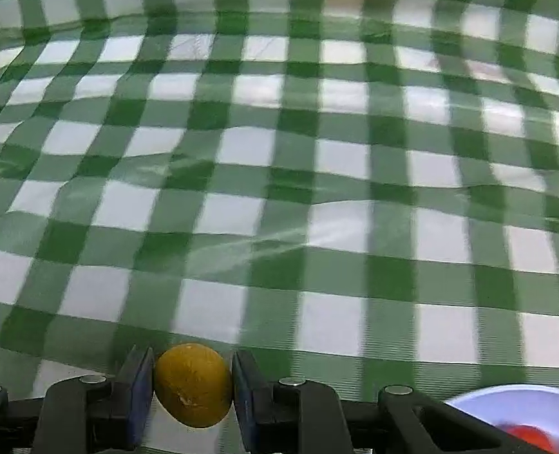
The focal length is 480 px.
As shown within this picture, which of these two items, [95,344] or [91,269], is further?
[91,269]

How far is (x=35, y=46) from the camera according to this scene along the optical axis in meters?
0.390

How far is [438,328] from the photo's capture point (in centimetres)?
23.6

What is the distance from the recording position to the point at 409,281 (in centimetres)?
25.2

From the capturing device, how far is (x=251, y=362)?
13.1cm

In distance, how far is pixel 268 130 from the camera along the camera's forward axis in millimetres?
318

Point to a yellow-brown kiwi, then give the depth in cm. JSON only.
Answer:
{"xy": [193, 385], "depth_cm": 13.1}

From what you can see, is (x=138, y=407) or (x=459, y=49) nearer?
(x=138, y=407)

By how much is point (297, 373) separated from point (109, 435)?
146 mm

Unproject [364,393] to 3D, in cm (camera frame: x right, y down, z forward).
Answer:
(4.2, 7.8, 21.8)

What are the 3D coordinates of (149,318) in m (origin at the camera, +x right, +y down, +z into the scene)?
(-0.066, 0.047, 0.236)

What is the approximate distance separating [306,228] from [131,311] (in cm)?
10.5

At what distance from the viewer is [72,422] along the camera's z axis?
76 mm

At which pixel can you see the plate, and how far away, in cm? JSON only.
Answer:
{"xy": [540, 404], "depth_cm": 19.2}

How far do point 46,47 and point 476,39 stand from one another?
15.39 inches

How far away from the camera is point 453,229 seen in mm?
273

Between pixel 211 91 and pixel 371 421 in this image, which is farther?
pixel 211 91

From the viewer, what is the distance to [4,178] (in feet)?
0.924

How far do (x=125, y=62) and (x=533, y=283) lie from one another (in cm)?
34.3
